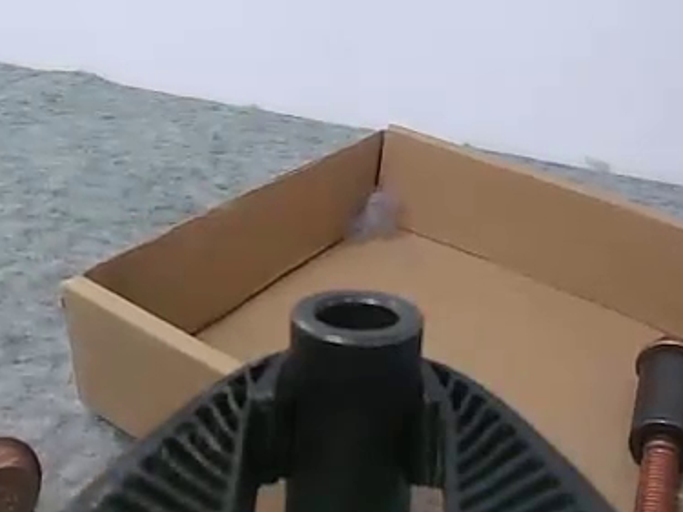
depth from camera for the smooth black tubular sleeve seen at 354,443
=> 11.6 centimetres
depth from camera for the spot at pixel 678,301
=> 27.7 centimetres
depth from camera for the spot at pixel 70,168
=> 38.2 centimetres
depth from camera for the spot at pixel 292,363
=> 11.9 centimetres
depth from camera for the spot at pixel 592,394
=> 25.0 centimetres
